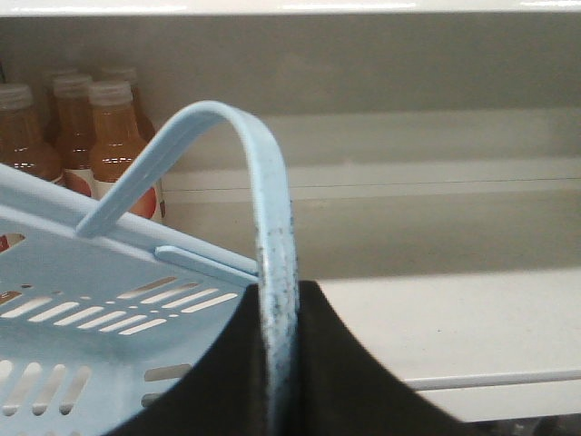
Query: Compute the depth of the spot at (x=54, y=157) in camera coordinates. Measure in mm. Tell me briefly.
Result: Estimated at 470mm.
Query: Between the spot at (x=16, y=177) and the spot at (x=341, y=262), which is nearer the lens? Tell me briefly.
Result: That would be the spot at (x=16, y=177).
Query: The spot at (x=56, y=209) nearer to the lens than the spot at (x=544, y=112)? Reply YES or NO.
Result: YES
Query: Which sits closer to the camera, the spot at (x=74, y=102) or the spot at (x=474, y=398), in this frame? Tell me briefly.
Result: I'd say the spot at (x=474, y=398).
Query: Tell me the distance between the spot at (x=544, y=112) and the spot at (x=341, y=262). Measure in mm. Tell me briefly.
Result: About 386mm, straight-line.
